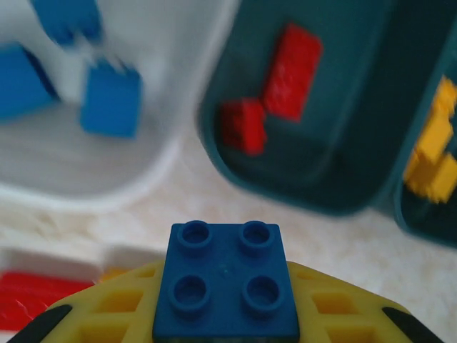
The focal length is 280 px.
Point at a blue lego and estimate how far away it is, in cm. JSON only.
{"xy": [226, 289], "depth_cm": 6.6}
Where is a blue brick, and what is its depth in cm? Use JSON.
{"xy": [64, 18], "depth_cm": 15.1}
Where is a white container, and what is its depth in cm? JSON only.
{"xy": [58, 167], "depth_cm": 19.5}
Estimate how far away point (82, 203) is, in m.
0.144
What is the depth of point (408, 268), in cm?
35.1
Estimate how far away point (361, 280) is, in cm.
32.6
